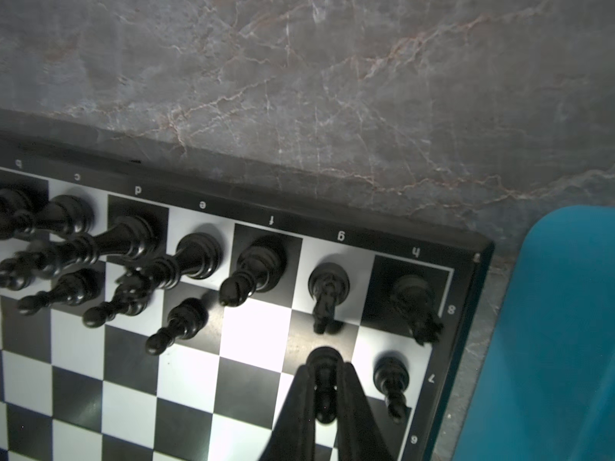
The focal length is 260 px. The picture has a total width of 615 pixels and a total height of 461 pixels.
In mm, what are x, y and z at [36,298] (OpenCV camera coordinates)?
(-115, 27, 118)

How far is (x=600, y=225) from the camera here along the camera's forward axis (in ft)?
0.272

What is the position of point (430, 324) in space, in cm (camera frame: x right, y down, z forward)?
(4.0, 2.8, 8.1)

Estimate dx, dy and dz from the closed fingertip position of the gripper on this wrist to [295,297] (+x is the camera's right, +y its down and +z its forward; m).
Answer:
(-0.010, -0.022, 0.023)

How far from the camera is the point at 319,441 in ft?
0.419

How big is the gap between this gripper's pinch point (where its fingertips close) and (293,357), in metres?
0.031

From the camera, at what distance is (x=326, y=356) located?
99 mm

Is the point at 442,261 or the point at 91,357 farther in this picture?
the point at 91,357

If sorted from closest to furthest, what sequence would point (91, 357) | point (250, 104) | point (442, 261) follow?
point (442, 261)
point (250, 104)
point (91, 357)

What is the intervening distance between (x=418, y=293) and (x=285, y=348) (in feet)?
0.215

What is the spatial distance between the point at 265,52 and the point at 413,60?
2.58 inches

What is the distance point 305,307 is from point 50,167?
0.134m

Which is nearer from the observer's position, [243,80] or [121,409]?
[243,80]

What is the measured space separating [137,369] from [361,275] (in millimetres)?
125

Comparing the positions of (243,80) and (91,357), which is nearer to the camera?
(243,80)

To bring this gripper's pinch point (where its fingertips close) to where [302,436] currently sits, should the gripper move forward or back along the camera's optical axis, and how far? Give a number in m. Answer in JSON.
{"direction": "back", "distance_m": 0.033}

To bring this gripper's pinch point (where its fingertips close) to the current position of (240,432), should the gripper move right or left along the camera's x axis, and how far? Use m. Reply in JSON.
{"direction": "left", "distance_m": 0.039}

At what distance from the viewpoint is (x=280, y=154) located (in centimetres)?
12.5

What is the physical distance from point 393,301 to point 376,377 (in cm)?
3.4

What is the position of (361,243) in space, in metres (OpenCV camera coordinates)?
(0.023, 0.005, 0.108)

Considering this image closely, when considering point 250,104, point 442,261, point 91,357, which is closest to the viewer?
point 442,261

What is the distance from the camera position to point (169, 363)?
135mm

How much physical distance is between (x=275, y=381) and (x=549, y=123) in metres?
0.162

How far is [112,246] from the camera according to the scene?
0.359ft

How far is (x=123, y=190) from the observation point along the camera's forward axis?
0.124m

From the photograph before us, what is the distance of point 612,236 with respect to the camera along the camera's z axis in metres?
0.076

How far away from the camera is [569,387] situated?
0.249ft
